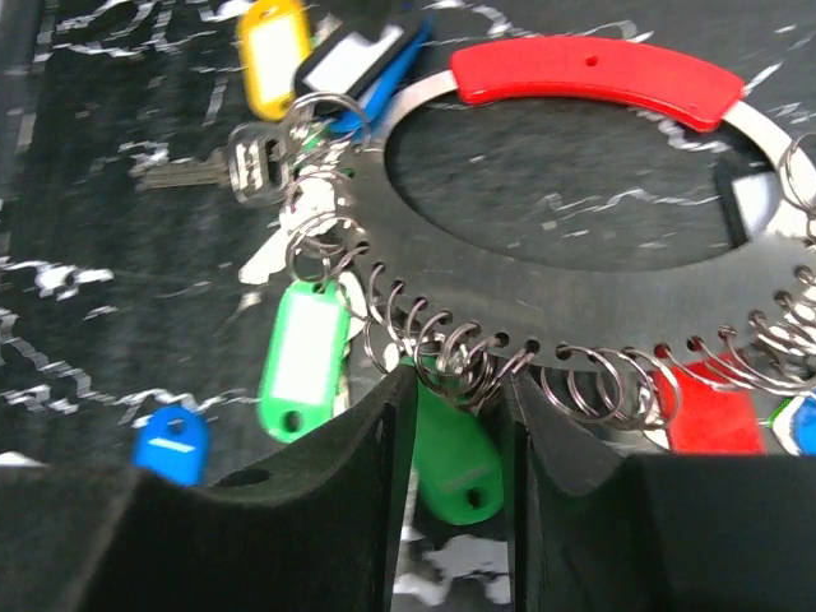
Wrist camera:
Which direction, right or left, should a viewer glance to move from the blue tag at (x=174, y=436) over to the red segment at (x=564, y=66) in this picture?
Answer:
right
Should an alarm that triggers when the green tag at (x=305, y=360) is left of the gripper in the camera view stay silent?
Answer:
no
If someone blew on the red segment from the side facing away from the middle of the photo, which way would it drift in the image, left or right?
Answer:
left
Scanning the photo bottom row first and moving up, which gets encountered later, the key at (x=188, y=172) or the red segment?
Answer:
the red segment
Approaching the green tag at (x=305, y=360) to sweep it over to the blue tag at (x=174, y=436): come at it from the left or right, in camera terms?
Answer:
right
